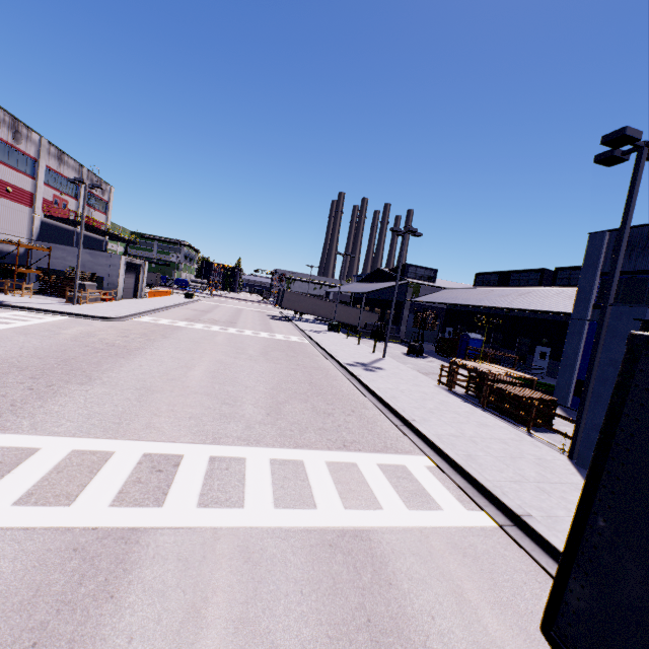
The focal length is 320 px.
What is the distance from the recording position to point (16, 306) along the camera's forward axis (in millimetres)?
21953

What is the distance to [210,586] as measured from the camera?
14.3 ft

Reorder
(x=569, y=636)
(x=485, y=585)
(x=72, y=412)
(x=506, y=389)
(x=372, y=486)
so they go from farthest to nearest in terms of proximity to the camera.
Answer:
(x=506, y=389)
(x=72, y=412)
(x=372, y=486)
(x=485, y=585)
(x=569, y=636)

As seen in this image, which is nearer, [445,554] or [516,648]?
[516,648]

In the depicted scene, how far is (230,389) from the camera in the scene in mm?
12578

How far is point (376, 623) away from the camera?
13.9ft

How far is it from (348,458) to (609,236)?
64.4 ft

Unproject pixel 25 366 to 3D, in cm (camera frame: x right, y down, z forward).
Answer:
(-1056, 149, 1148)

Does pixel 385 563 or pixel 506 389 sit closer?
pixel 385 563

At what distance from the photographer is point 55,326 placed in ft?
61.8

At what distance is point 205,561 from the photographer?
4.74m

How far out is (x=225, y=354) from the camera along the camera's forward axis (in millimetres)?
18672

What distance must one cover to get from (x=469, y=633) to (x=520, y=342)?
32581mm

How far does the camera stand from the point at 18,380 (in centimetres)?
1014

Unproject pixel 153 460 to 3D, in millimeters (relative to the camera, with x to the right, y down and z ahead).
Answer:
(-3704, 2957, 7035)

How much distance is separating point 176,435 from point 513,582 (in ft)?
25.0

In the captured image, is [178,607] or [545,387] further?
[545,387]

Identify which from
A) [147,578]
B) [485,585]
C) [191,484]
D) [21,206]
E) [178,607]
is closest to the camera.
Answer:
[178,607]

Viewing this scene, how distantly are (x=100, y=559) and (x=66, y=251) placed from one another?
126 feet

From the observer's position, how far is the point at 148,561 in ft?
15.0

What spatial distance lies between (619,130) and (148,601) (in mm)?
14782

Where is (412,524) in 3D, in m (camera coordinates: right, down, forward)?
(1.71, 3.90, 6.32)

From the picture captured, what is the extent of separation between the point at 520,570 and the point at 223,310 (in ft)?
151
